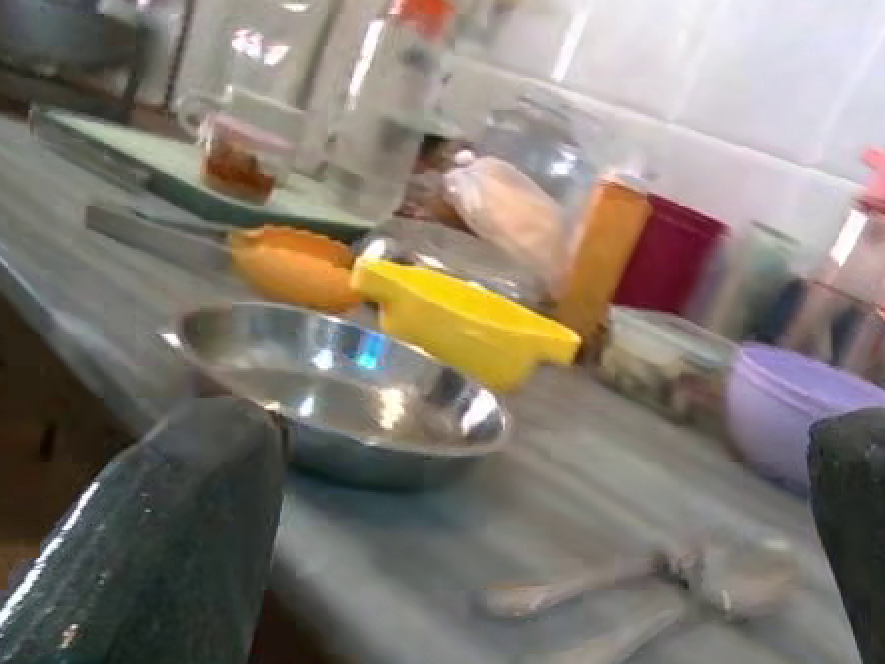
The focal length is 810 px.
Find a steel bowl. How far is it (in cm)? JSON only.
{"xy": [382, 419], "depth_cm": 39.4}
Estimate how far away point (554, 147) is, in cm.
103.1
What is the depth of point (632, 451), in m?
0.522
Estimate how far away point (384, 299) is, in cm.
46.1
